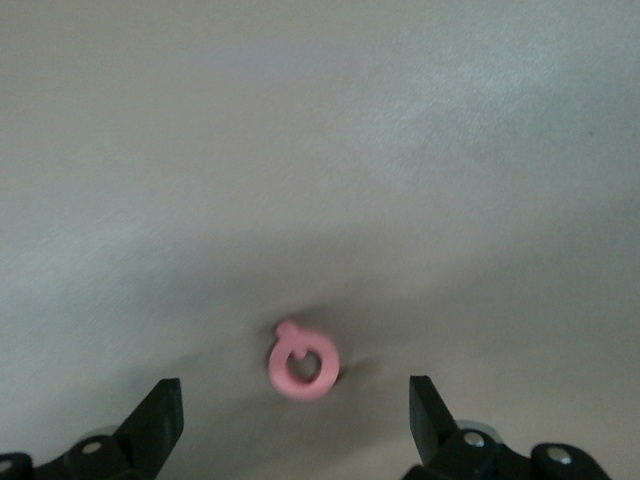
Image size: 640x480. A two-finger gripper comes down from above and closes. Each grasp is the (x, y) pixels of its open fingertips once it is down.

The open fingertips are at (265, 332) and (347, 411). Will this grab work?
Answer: No

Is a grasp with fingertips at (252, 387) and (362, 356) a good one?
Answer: Yes

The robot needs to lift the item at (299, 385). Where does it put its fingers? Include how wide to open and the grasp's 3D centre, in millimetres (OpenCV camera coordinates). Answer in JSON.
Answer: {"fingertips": [[246, 366], [360, 375]], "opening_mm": 56, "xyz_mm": [-9, 63, 188]}

